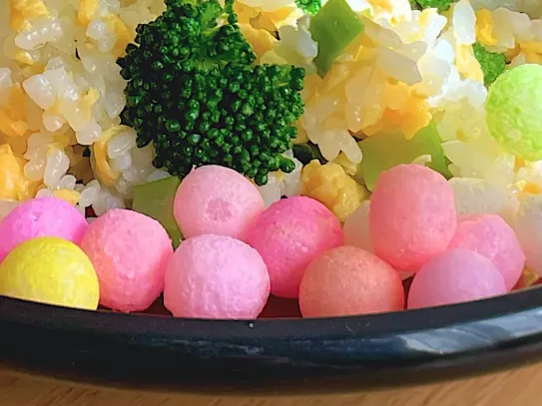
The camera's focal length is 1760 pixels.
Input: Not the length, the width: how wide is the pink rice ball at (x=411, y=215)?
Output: 1.2 cm
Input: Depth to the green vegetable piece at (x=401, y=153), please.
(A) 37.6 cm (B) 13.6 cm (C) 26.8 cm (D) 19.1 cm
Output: (C) 26.8 cm
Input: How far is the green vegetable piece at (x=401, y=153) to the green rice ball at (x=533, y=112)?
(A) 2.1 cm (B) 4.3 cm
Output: (A) 2.1 cm
